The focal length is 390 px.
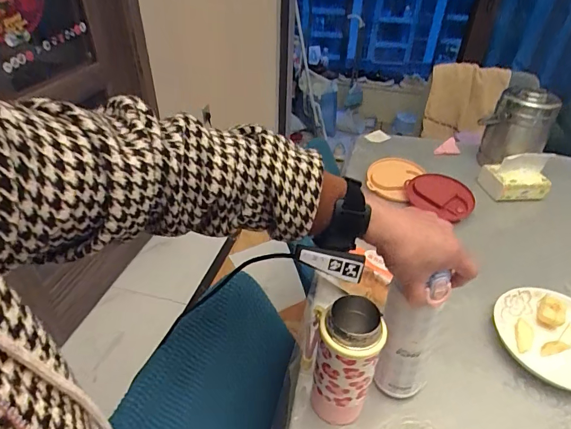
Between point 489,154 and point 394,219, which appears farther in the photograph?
point 489,154

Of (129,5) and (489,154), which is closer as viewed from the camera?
(489,154)

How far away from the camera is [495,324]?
0.621 meters

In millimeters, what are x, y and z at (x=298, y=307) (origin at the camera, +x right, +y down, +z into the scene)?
(23, 166, 688)

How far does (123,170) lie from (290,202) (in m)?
0.138

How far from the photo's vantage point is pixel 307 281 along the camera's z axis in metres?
0.756

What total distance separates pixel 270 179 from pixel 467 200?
26.99 inches

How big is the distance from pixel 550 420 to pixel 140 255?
1.535 m

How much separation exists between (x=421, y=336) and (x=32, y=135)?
1.417 feet

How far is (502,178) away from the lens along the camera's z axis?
0.931 metres

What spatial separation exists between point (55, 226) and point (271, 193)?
160 millimetres

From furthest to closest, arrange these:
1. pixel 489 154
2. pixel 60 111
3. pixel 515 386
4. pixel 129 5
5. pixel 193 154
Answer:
pixel 129 5, pixel 489 154, pixel 515 386, pixel 193 154, pixel 60 111

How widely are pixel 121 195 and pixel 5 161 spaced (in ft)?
0.224

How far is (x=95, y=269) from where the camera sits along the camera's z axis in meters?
1.681

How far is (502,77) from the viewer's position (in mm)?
1471

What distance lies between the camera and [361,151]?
121.1cm

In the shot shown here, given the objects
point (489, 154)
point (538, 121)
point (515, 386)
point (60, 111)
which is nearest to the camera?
point (60, 111)

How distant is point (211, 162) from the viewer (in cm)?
31.0

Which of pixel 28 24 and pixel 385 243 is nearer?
pixel 385 243

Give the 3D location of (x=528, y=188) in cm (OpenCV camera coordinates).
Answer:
(58.6, -6.2, 93.0)

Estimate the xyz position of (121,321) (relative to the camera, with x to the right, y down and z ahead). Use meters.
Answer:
(-0.673, 0.439, 1.588)

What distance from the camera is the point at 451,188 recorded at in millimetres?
891

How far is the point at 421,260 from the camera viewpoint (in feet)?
1.266
